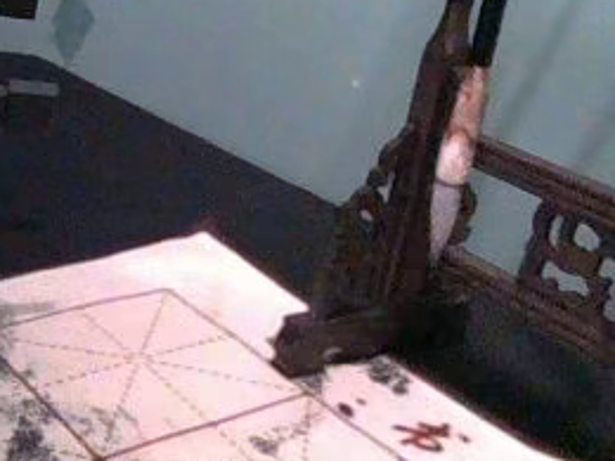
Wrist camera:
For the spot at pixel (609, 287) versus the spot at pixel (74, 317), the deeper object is the spot at pixel (74, 317).
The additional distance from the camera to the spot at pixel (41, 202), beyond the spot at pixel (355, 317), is 5in.
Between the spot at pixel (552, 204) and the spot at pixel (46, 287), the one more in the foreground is the spot at pixel (552, 204).
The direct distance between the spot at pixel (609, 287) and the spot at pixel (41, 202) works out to 12in.
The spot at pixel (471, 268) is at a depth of 15in.
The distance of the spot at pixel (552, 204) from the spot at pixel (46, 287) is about 9in.
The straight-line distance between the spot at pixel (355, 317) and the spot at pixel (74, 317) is 5in.
